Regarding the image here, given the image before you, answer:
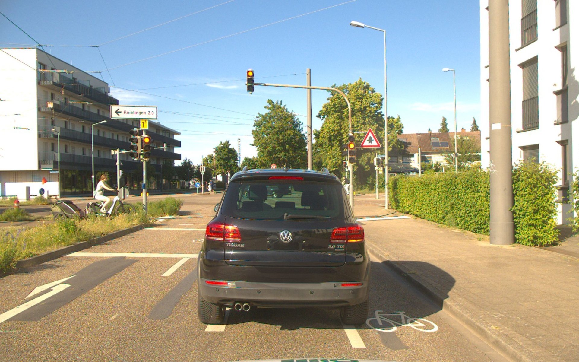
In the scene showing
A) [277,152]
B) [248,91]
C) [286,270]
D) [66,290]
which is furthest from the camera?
[277,152]

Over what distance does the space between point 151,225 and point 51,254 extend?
7.12 metres

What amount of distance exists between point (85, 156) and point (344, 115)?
126 feet

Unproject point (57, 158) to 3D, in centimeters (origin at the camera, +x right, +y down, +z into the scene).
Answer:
(-2904, -227, 5975)

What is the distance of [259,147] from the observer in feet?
223

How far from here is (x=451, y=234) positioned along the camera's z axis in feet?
42.2

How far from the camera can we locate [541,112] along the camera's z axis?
639 inches

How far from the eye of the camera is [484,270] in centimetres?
780

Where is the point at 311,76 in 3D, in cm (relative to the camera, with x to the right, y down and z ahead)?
(180, -1028, 5181)

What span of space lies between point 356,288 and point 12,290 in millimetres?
4986

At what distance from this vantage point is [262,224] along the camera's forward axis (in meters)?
4.65

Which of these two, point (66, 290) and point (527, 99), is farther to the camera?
point (527, 99)

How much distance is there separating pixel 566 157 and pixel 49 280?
48.4ft

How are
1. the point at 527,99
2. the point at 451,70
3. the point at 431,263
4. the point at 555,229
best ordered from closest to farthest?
the point at 431,263 < the point at 555,229 < the point at 527,99 < the point at 451,70

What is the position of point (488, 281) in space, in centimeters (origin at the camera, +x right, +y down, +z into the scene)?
(279, 141, 700)

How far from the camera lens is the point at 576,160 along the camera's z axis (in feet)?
47.3

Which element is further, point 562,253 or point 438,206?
point 438,206

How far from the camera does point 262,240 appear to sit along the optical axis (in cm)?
460

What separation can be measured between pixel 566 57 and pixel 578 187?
8.51 metres

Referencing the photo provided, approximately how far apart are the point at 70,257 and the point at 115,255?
2.76ft

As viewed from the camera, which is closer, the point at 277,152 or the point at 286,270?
the point at 286,270

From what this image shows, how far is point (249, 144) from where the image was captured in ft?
229

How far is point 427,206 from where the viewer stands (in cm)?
1729
